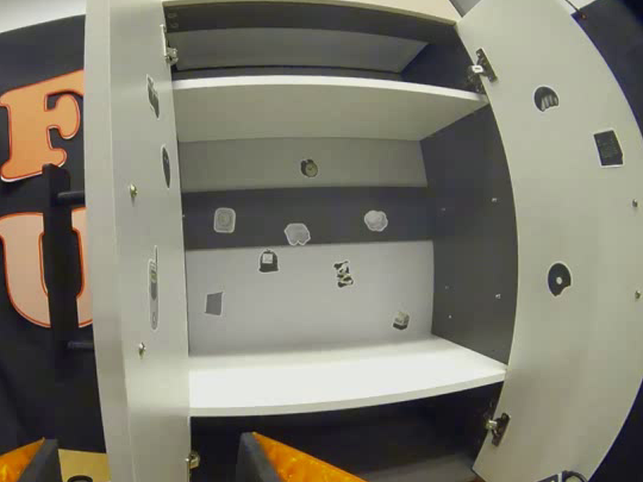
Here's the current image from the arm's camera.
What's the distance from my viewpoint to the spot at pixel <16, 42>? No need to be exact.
28 inches
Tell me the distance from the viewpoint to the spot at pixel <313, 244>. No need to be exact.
29 inches
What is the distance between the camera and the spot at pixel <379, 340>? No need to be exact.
29 inches
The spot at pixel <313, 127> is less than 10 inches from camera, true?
No
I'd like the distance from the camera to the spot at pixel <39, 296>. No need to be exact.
27 inches
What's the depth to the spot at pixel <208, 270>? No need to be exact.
26 inches
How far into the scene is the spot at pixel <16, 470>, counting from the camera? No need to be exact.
3 inches
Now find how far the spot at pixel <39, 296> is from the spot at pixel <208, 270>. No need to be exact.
17 inches
